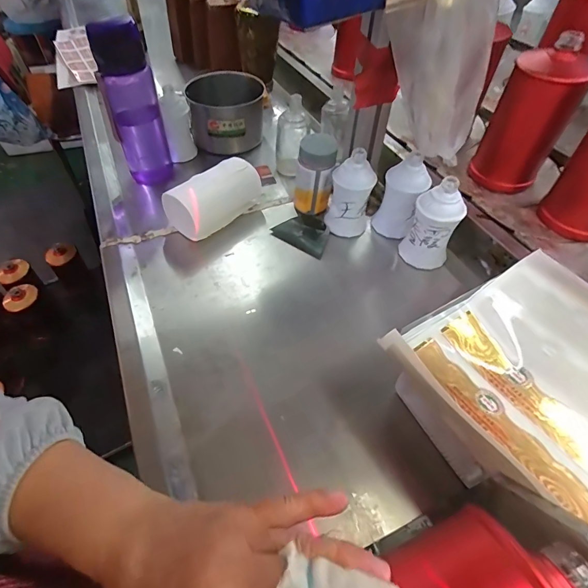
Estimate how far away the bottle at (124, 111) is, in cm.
56.4
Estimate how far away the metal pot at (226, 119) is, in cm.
67.6
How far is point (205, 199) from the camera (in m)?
0.521
